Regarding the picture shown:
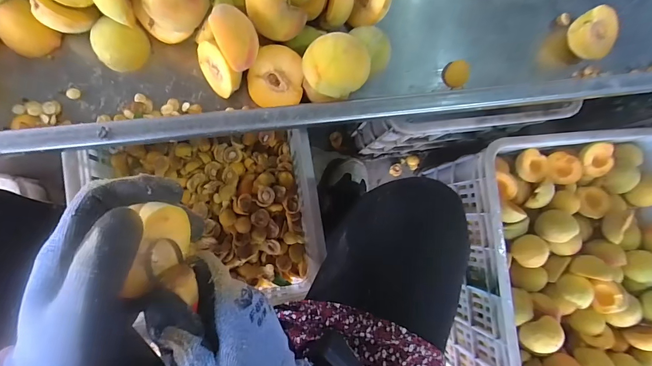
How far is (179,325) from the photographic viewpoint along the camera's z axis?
19.2 centimetres

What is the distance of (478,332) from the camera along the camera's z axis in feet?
2.22

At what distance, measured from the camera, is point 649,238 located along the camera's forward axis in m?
0.73

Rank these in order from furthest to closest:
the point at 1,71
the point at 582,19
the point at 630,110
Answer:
the point at 630,110 > the point at 582,19 > the point at 1,71

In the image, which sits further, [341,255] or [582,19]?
[582,19]

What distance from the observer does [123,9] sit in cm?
31.4

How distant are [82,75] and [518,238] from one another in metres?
0.71

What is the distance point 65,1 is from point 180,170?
0.33 metres

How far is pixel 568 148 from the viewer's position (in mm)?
639

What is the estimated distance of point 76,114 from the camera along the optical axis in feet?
1.15

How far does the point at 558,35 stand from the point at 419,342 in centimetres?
43.4

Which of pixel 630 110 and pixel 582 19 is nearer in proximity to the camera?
pixel 582 19

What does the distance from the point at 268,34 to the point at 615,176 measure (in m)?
0.68

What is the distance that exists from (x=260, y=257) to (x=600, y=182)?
65.6 centimetres

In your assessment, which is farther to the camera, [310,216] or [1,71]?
[310,216]

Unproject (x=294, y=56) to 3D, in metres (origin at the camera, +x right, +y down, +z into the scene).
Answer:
(-0.034, -0.131, 0.353)

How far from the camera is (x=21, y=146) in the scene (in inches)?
11.50

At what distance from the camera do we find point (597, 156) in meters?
0.63

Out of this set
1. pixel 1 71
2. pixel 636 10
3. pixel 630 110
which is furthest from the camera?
pixel 630 110

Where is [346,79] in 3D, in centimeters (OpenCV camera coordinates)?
(1.8, -9.9, 32.5)

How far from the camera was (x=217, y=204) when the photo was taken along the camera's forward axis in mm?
597

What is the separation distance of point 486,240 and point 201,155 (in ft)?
1.79

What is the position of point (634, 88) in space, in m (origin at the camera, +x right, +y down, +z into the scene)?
(0.340, -0.104, 0.400)
